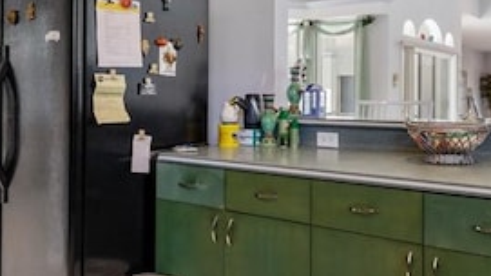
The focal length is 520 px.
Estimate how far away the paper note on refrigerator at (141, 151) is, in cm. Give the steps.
Endpoints: (143, 129), (139, 173)
True span ≈ 19.7 cm
Span in pixels = √((143 - 139)² + (173 - 129)²) = 44 px
Depth = focal length × true span / span in pixels = 520 × 19.7 / 44 = 232.8 cm
